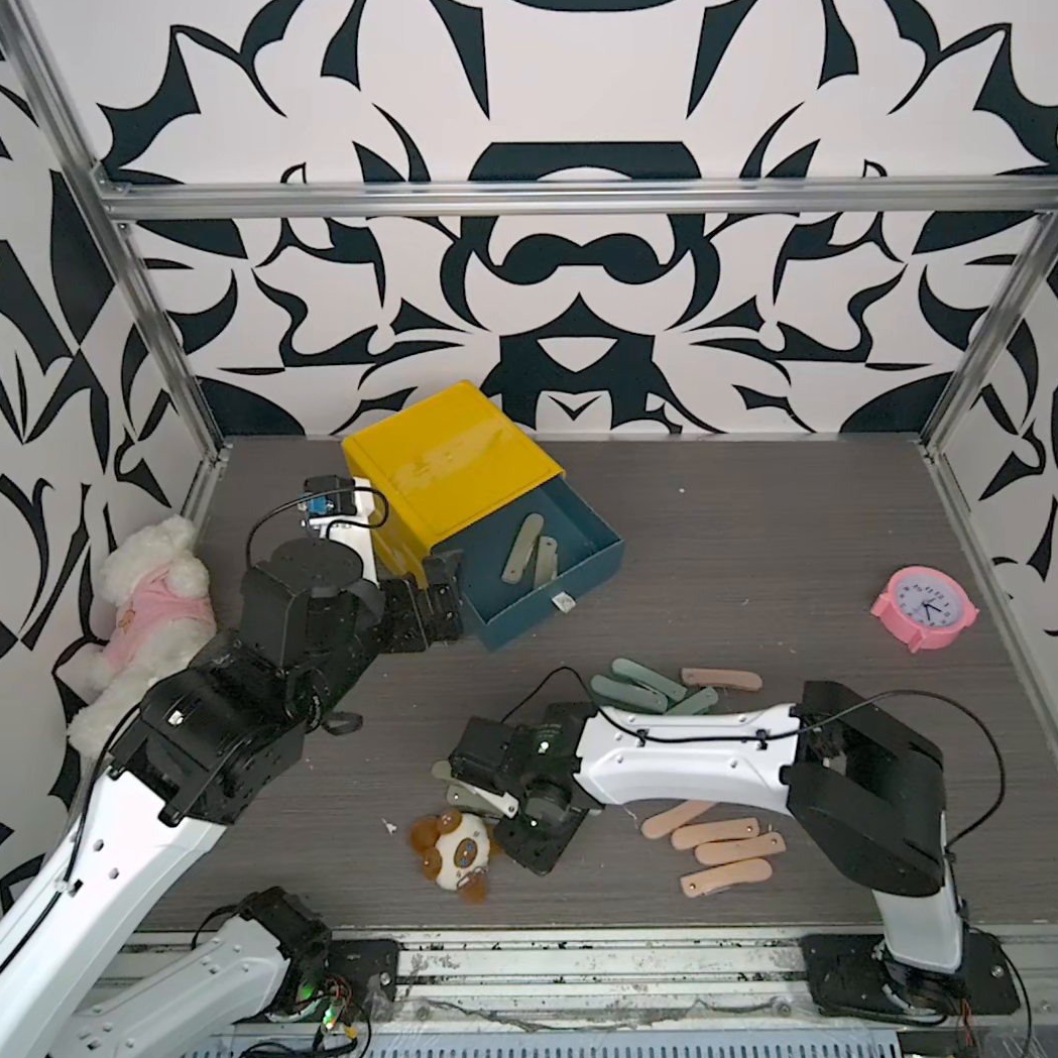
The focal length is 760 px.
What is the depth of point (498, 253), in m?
1.032
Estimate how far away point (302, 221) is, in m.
0.977
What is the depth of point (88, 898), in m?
0.405
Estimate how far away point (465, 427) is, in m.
0.937
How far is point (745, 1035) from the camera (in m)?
0.730
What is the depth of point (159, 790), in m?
0.427
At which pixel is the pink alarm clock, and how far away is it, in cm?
(922, 607), 100.6 cm
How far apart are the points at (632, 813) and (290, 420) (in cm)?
80.0
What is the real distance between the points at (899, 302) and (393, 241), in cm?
70.9
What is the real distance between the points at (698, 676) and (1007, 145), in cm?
74.0
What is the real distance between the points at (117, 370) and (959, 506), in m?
1.258
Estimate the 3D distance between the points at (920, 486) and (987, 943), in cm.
65.7
